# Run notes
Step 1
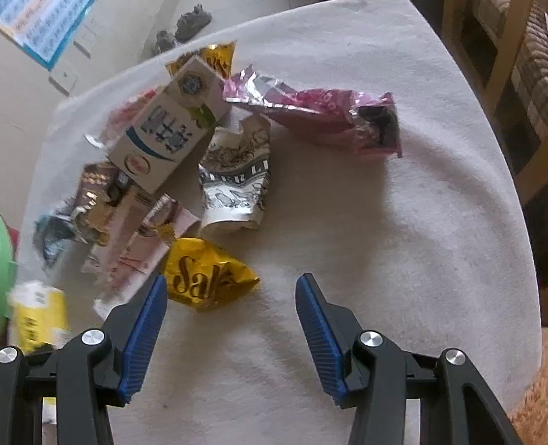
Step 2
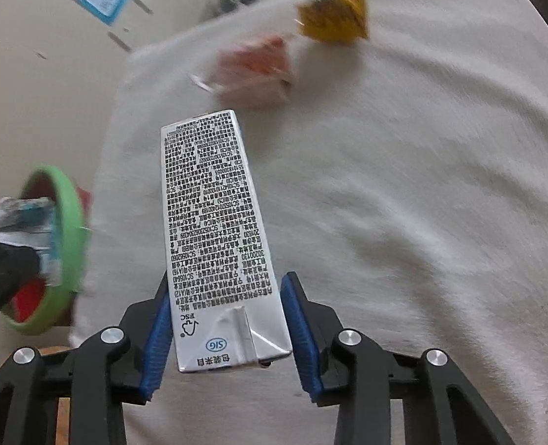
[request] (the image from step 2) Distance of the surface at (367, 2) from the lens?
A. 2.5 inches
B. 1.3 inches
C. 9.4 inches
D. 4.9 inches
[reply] C.
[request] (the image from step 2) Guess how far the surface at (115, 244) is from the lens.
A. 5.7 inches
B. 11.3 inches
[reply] B.
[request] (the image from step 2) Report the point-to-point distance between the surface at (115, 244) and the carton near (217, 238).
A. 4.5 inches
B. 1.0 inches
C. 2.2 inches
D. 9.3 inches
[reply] D.
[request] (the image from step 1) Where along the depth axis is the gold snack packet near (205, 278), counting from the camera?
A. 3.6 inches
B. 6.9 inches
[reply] B.
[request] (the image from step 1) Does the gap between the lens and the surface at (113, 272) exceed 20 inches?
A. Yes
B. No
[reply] B.
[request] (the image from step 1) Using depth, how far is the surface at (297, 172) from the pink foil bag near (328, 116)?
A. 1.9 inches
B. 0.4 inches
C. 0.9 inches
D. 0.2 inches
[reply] A.
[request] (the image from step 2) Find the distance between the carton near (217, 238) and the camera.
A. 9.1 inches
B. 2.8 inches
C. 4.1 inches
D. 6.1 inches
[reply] C.
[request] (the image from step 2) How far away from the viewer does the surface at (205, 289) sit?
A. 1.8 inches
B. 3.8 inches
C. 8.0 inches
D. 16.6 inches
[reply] B.
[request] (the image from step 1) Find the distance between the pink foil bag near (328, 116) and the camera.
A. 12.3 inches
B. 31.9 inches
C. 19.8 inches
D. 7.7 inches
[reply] D.
